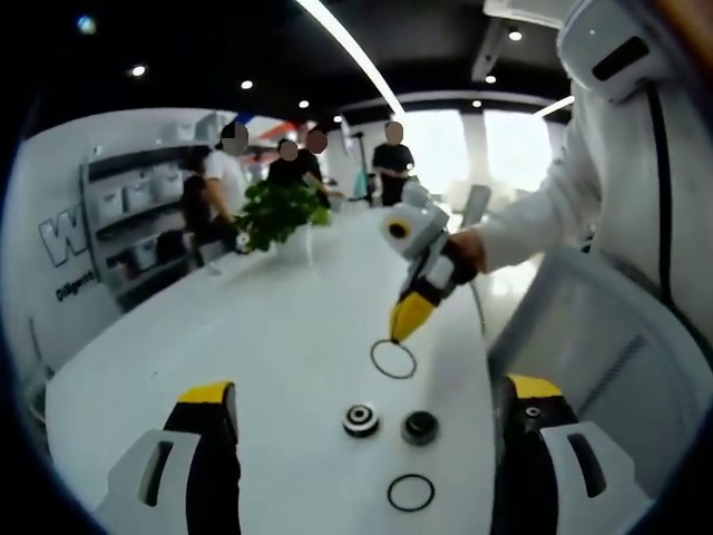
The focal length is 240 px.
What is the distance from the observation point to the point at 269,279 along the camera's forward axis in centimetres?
72.8

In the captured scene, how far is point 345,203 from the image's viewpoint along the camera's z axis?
2128 mm

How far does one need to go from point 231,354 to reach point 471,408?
16.21 inches

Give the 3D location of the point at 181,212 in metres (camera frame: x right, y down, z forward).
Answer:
(-1.977, -0.654, 1.926)

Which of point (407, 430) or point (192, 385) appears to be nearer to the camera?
point (407, 430)

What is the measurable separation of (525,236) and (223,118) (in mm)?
2986

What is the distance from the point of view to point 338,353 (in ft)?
1.216

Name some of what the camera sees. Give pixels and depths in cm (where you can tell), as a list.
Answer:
- loose ring (411, 492)
- held ring (392, 359)
- potted plant (279, 212): 74.3 cm

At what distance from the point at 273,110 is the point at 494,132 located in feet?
14.903

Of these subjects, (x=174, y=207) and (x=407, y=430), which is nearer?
(x=407, y=430)

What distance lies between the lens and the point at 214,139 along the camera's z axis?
1798 millimetres

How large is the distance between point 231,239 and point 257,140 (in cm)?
206.6

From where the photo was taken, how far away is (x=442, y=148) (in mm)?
4566

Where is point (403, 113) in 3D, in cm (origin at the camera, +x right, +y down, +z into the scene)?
(88.9, -362.1, 443.4)

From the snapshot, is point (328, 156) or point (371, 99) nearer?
point (371, 99)

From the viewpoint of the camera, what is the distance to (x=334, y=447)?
0.695 ft

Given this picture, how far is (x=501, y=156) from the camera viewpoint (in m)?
4.175

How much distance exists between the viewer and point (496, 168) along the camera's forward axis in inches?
170.76
